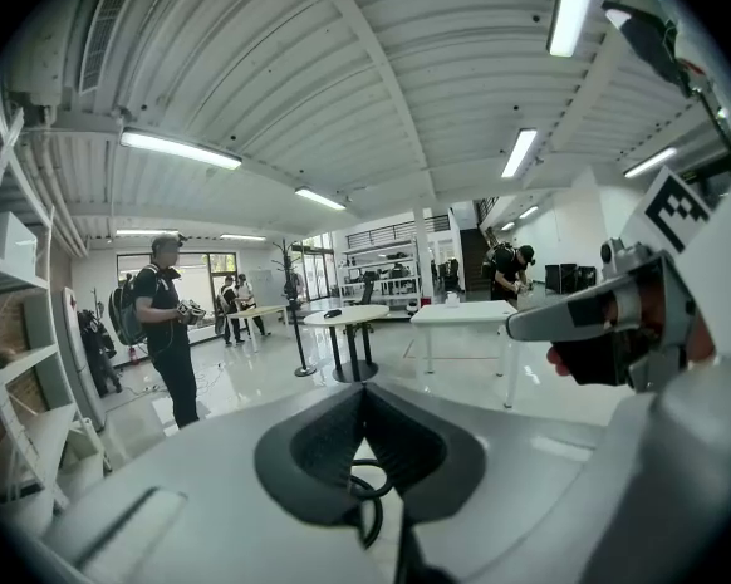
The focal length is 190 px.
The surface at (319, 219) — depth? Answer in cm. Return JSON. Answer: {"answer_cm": 448.3}
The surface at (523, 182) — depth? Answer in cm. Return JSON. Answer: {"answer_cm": 283.7}
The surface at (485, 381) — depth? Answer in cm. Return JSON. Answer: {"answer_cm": 147.1}
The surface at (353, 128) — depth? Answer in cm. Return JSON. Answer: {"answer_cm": 173.4}
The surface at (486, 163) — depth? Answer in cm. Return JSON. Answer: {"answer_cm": 248.4}
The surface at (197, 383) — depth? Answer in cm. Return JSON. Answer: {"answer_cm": 187.2}
